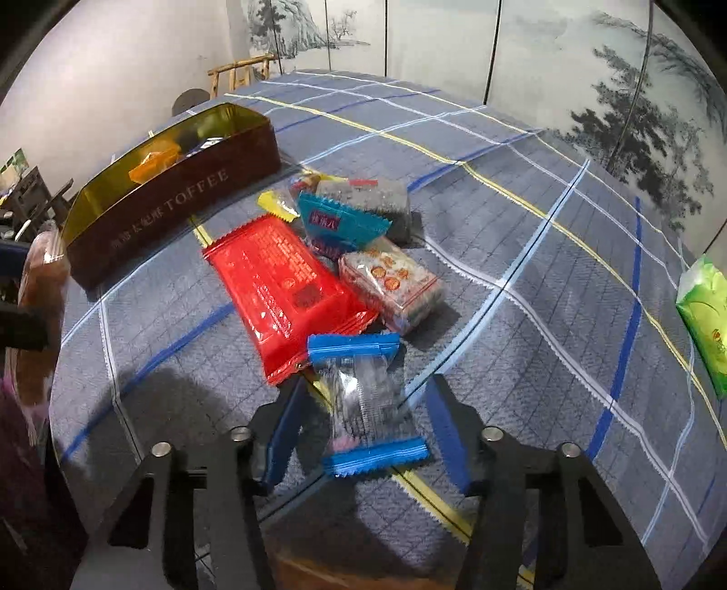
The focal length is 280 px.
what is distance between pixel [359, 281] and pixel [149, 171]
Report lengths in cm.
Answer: 29.1 centimetres.
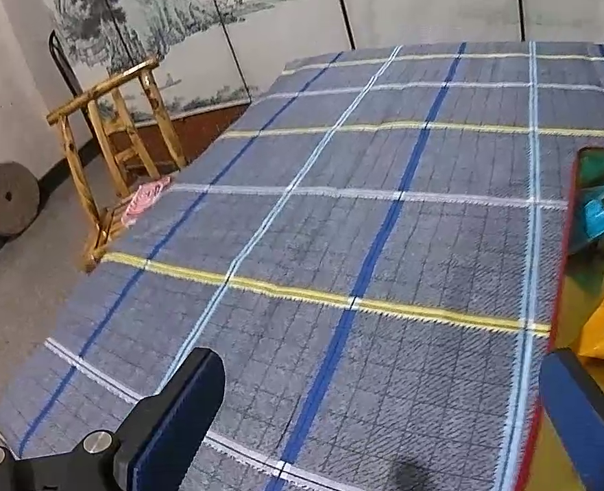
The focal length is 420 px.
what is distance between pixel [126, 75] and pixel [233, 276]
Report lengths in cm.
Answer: 112.4 centimetres.
